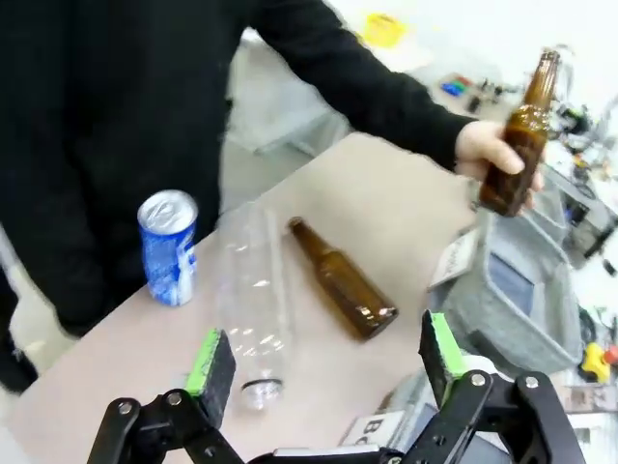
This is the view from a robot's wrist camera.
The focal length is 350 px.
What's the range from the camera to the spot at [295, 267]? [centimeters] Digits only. 47.0
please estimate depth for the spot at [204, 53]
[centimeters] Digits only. 32.3
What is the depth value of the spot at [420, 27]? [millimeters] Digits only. 2641
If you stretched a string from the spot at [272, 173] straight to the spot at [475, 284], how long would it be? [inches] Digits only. 67.5
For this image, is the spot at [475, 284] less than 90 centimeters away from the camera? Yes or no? yes
